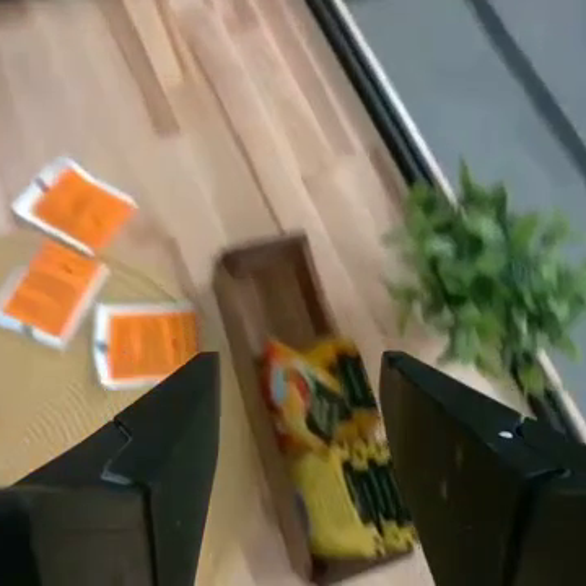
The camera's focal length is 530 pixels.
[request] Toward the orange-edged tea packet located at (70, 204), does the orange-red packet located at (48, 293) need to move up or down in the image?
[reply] Up.
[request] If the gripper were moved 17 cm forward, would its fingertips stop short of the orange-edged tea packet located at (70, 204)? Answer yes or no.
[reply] Yes.
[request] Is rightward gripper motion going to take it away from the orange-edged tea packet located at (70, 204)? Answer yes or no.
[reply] Yes.
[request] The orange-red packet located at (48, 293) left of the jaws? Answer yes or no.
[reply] Yes.
